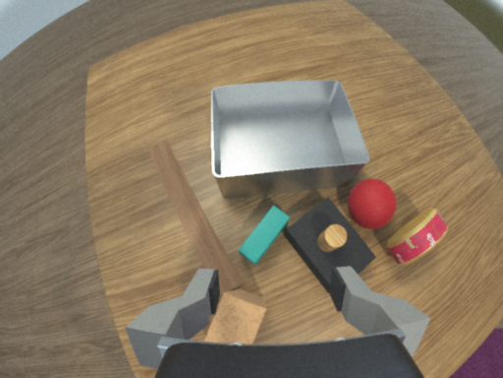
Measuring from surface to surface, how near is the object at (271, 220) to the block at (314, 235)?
4 mm
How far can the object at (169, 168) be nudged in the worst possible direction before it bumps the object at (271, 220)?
15 mm
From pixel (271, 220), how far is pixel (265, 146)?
130 mm
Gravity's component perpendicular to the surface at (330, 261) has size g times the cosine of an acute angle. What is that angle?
0°
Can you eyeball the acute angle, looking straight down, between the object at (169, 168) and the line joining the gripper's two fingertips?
59°
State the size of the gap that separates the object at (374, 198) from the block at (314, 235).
12 mm
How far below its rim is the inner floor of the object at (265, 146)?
71 mm
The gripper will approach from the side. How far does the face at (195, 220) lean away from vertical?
90°
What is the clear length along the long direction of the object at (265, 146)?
188 mm
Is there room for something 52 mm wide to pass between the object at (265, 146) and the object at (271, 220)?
no
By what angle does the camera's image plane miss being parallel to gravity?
68°
